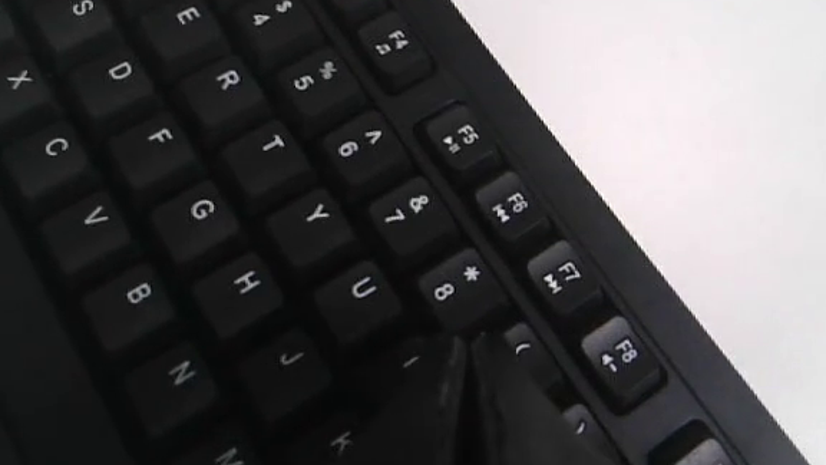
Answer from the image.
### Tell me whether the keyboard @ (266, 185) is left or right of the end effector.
Left.

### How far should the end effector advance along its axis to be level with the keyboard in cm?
4.3 centimetres.

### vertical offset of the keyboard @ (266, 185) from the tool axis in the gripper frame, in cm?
Up: 2.9 centimetres.

